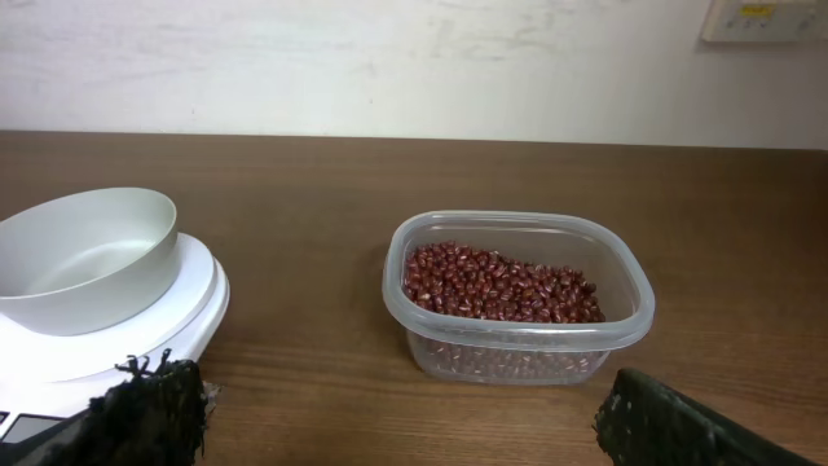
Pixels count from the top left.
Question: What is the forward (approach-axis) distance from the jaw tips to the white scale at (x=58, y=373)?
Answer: Roughly 11.8 cm ahead of the tips.

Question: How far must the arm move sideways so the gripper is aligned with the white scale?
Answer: About 21.1 cm to the left, I think.

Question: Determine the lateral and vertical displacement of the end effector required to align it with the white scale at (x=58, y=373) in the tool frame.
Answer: Shift 21.1 cm to the left and 10.9 cm down.

